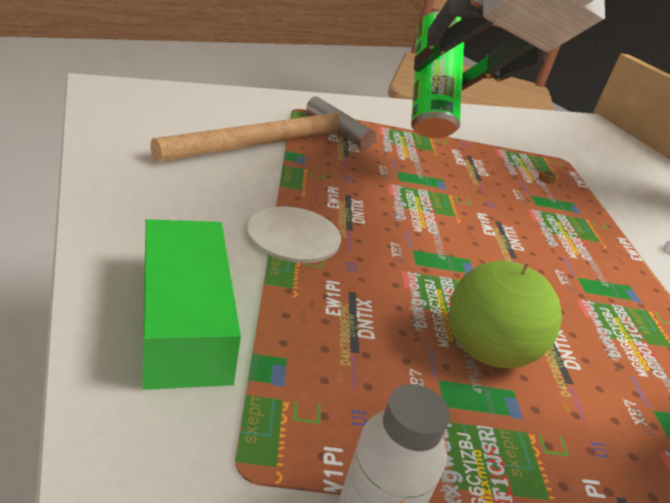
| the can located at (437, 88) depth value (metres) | 0.625 |
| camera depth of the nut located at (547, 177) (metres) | 0.775 |
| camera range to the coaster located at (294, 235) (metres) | 0.550 |
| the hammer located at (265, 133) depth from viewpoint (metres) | 0.687 |
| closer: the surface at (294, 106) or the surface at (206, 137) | surface at (206, 137) |
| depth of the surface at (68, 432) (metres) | 0.343 |
